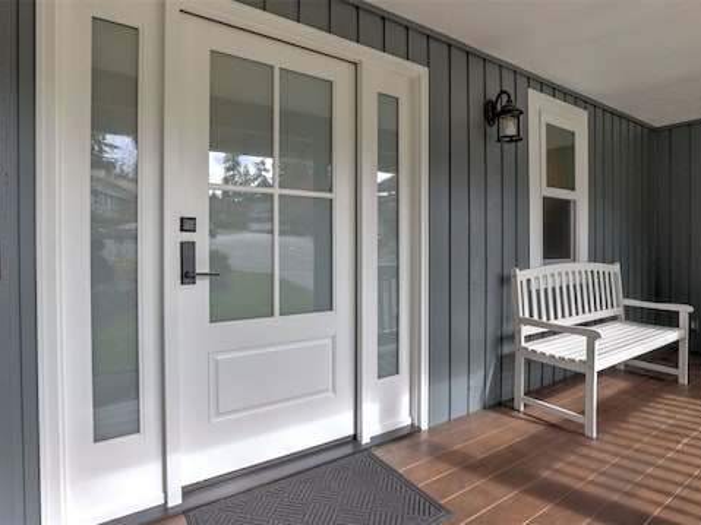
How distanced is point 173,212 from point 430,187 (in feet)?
4.58

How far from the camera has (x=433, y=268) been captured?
2.50 metres

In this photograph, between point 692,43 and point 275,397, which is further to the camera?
point 692,43

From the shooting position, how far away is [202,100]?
73.5 inches

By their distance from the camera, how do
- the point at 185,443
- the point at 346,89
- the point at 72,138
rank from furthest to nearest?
the point at 346,89, the point at 185,443, the point at 72,138

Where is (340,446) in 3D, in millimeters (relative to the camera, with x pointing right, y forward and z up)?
(-50, 2248, -960)

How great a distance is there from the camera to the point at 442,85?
2535 millimetres

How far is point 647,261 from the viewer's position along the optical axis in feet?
13.9

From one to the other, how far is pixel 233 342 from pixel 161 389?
34cm

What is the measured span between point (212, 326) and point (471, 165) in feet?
5.90

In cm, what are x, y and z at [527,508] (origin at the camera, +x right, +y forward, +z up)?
(72, 170, -99)

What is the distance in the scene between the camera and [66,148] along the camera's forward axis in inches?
62.4

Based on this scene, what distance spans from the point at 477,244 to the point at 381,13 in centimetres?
144

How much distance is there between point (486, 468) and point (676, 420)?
4.58 feet

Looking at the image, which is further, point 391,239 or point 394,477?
point 391,239

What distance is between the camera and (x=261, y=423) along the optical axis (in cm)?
206

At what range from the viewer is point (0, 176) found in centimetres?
148

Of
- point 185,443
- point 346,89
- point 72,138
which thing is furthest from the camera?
point 346,89

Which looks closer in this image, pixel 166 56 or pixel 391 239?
pixel 166 56

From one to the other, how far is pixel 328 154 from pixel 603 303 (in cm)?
255

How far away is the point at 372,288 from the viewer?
2313 mm

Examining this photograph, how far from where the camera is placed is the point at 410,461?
2.11m

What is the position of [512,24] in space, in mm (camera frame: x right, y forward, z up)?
(902, 2339, 1322)
